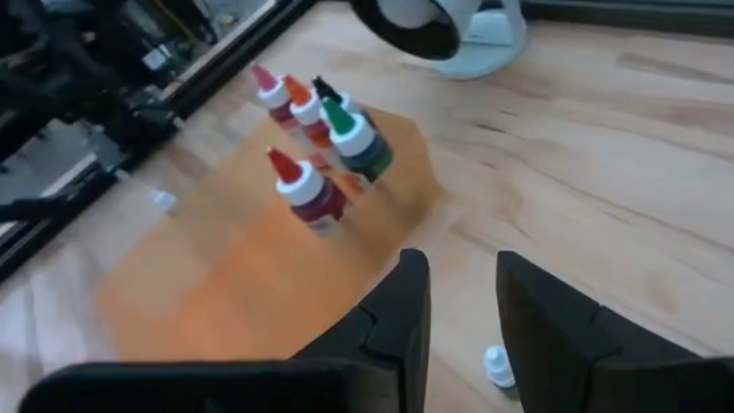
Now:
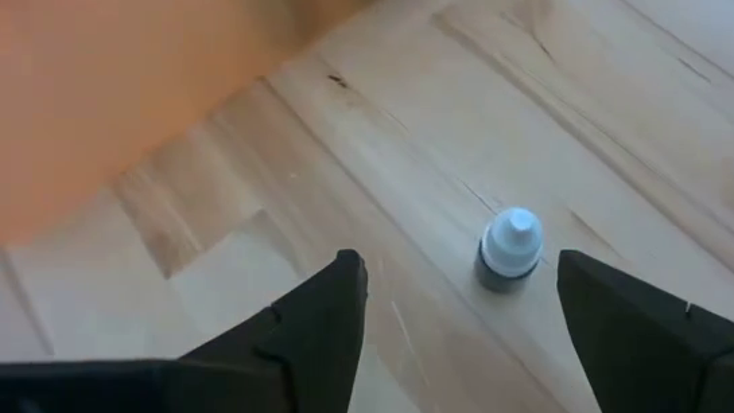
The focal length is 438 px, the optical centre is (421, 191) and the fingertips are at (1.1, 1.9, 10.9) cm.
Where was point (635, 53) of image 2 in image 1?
[580, 218]
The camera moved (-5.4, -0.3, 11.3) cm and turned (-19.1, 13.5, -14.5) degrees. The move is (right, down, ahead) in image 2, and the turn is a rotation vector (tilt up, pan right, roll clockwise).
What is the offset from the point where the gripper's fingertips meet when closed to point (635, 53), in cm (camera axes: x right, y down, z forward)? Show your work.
Same point in image 1: (580, 218)
Lens distortion: small
With the camera's turn undone = (580, 218) rotated by (19.1, -13.5, 14.5) degrees = (480, 98)
Shift in x = 480 - 635 = -155 px
Pixels from centre = 480 - 421 = 59 px
Depth = (focal length * move right - pixels from centre * move ahead) / shift = (438 * (-5.4) - 59 * 11.3) / (-155) = (-2365.2 - 666.7) / (-155) = -3031.9 / (-155) = 19.6 cm
Right of the camera = (x - centre x) * depth / focal length = (635 - 421) * 19.6 / 438 = 9.6 cm
Down from the camera = (y - centre y) * depth / focal length = (53 - 191) * 19.6 / 438 = -6.2 cm
Offset = (right, down, depth) - fingertips = (9.6, -6.2, 19.6) - (1.1, 1.9, 10.9) = (8.5, -8.1, 8.7) cm
If I closed now, would that point be between the fingertips? no
